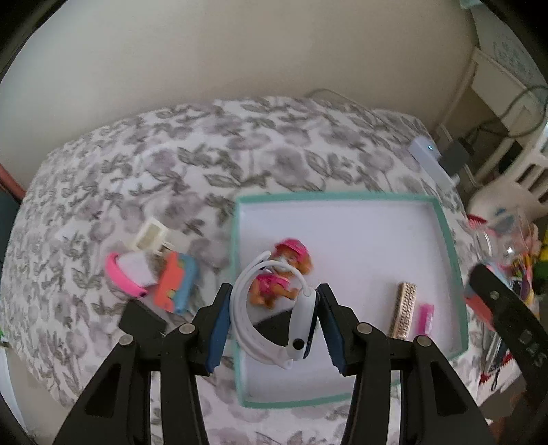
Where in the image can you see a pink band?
(120, 277)

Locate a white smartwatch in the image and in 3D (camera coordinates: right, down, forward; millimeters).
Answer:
(301,328), at (13, 43, 90)

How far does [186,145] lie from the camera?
32.2cm

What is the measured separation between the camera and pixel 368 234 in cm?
25.0

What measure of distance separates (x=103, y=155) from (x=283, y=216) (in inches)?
17.11

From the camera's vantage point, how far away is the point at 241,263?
0.238 metres

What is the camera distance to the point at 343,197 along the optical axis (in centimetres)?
24.9

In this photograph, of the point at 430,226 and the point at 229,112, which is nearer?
the point at 430,226

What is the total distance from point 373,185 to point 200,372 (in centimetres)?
31.1

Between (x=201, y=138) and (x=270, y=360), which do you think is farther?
(x=201, y=138)

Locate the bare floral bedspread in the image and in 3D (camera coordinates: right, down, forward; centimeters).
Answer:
(191, 160), at (-13.1, -12.0, 30.7)

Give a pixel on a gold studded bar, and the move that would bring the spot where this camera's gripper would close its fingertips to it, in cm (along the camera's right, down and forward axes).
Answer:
[404,313], offset (15.0, 5.4, 6.4)

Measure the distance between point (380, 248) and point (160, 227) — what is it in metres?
0.278

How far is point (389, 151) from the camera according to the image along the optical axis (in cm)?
31.6

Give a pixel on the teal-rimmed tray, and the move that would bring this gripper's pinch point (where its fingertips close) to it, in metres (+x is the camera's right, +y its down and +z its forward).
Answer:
(442,219), offset (0.248, -0.058, 0.104)

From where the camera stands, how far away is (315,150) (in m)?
0.310

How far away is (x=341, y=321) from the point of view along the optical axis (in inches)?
3.14

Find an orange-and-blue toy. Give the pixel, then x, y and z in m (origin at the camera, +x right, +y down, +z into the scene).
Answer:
[176, 282], at (-0.108, 0.053, 0.213)

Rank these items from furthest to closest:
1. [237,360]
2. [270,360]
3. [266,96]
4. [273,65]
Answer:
[266,96], [273,65], [237,360], [270,360]

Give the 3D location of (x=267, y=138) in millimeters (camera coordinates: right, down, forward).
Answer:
(-10, -161, 322)

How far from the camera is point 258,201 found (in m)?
0.249

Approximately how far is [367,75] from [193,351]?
20.96 inches

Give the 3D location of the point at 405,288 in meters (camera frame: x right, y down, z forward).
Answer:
(0.155, 0.063, 0.206)
